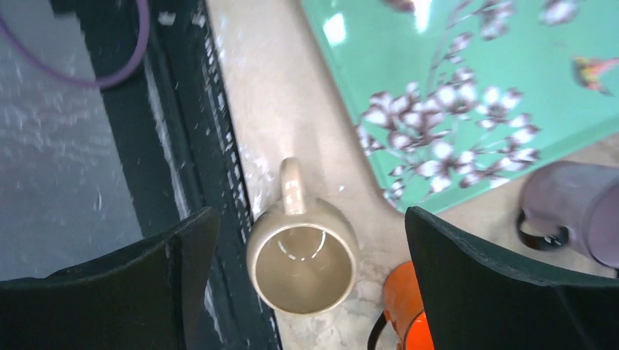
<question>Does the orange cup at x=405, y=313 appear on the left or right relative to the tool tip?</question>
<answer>right</answer>
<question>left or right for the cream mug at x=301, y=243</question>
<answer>left</answer>
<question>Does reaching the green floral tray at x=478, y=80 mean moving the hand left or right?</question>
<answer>right</answer>
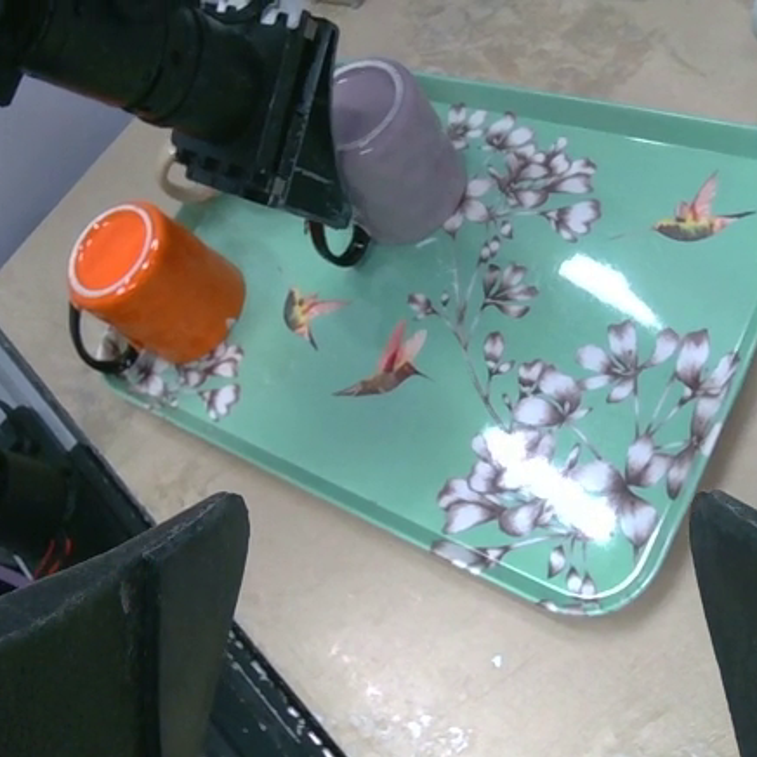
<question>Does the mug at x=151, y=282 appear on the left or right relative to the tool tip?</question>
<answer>left</answer>
